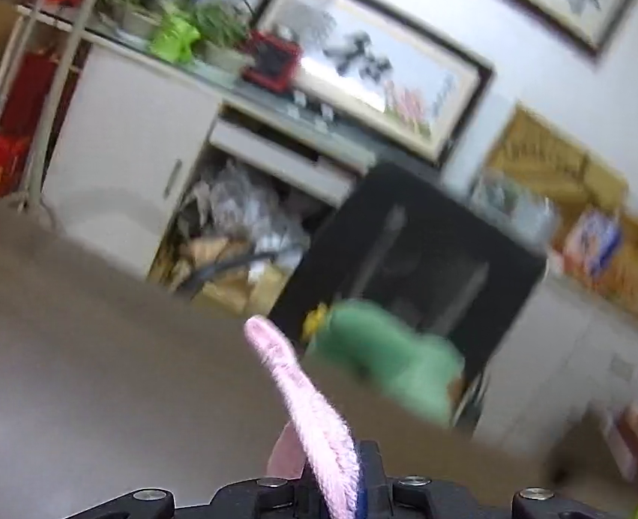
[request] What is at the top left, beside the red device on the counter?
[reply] There are green potted plants there.
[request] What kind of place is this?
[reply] It looks like a cluttered room with a desk or table, a chair and white cabinets.
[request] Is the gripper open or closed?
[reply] The gripper looks closed, with a fuzzy pink item held at its middle.
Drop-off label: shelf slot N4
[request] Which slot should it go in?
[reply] It should go in shelf slot N4.
[request] What's the distance from my viewpoint to the black office chair near (432,258) in m?
[reply] about 1.14 meters
[request] how far apart the green cushion near (395,355) and the spot at (490,108)
Measure in m.
[reply] about 1.26 meters
[request] What is the depth value of the green cushion near (395,355) in m?
[reply] about 1.05 meters
